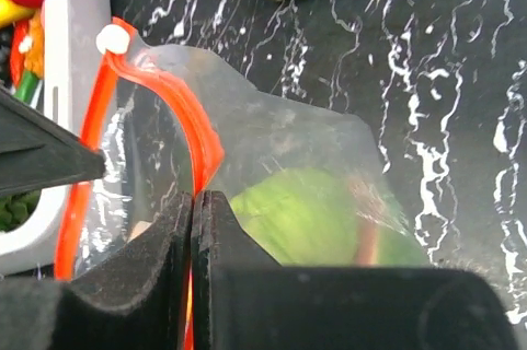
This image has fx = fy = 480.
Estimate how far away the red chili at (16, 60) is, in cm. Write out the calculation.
Physical size ≈ 8.3 cm
Endpoints: (13, 84), (22, 20)
Apparent size = √((22 - 13)² + (84 - 20)²) = 65 px
Distance = focal length · physical size / apparent size = 480 · 8.3 / 65 = 61.3 cm
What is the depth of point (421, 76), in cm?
43.0
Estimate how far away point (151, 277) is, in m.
0.081
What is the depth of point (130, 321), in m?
0.056
